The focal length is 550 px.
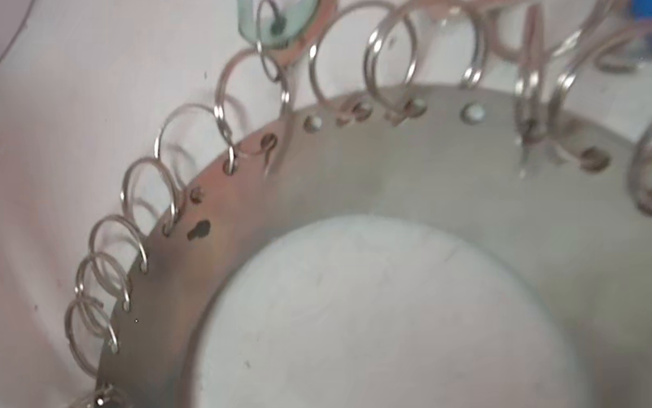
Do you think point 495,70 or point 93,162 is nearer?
point 495,70

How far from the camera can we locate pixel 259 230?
139 millimetres

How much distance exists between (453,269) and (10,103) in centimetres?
15.9

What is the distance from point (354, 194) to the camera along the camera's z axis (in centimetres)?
13.3

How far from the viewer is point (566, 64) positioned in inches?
4.93

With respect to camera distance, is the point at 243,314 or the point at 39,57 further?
the point at 39,57

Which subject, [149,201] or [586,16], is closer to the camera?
[586,16]

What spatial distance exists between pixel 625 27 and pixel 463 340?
0.189 feet

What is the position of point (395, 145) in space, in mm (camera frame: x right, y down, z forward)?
(14, -12, 132)

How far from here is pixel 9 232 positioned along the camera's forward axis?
170 mm

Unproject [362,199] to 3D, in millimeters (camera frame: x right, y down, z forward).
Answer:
(7, -1, 132)

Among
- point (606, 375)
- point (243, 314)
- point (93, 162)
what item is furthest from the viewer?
point (93, 162)

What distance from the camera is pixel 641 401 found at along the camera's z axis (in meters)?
0.108

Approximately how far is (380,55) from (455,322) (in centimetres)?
5.9

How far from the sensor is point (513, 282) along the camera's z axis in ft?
0.389

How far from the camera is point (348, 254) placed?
0.427 ft

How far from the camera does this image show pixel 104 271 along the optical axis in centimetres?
15.3

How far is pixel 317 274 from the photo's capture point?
13.2 cm

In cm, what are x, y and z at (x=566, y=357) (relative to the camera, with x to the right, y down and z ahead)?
(4.2, 2.7, 11.3)

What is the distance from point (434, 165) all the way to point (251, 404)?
0.066m

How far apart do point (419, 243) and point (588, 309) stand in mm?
32

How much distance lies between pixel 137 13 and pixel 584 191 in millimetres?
128

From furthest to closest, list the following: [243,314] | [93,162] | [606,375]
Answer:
[93,162], [243,314], [606,375]
